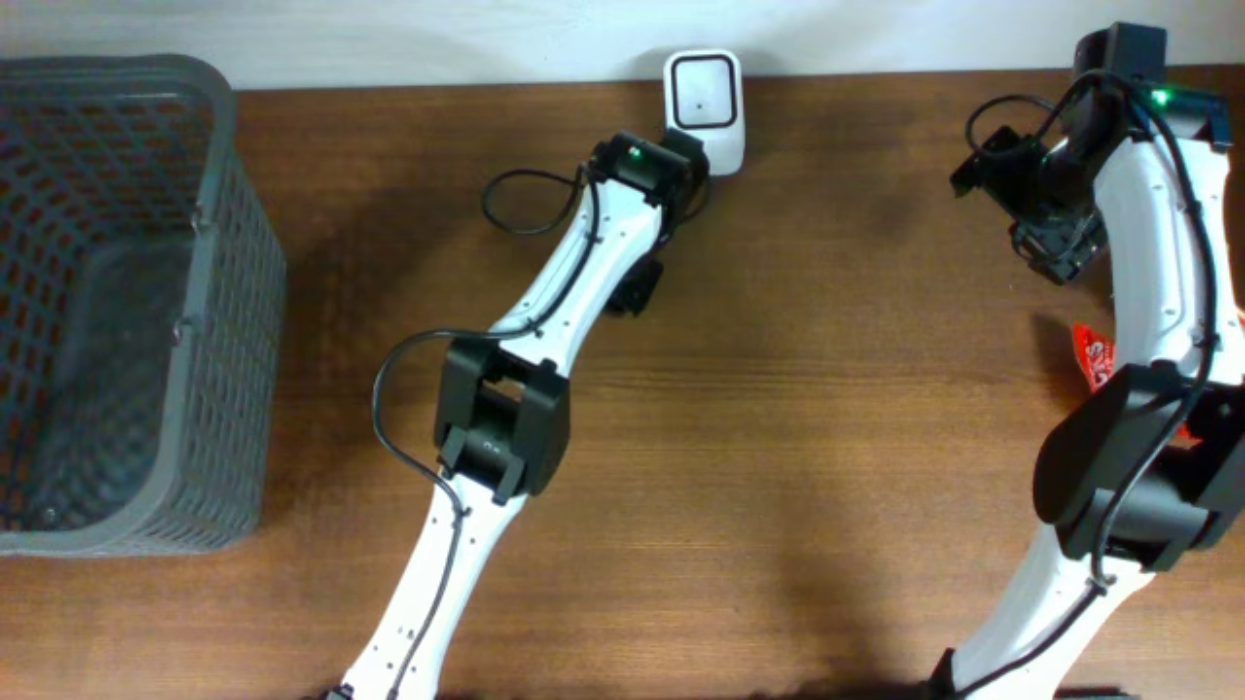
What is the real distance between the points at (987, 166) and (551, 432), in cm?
46.1
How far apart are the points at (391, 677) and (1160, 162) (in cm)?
64.3
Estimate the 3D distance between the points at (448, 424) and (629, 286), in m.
0.284
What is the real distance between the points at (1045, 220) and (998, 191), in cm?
4.6
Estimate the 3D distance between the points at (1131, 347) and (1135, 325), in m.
0.015
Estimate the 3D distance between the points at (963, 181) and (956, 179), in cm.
0.7
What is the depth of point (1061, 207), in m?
0.717
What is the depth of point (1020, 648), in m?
0.615
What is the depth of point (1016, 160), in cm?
76.8
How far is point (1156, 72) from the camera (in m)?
0.649
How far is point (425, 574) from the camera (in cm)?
67.6
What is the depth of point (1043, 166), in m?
0.721
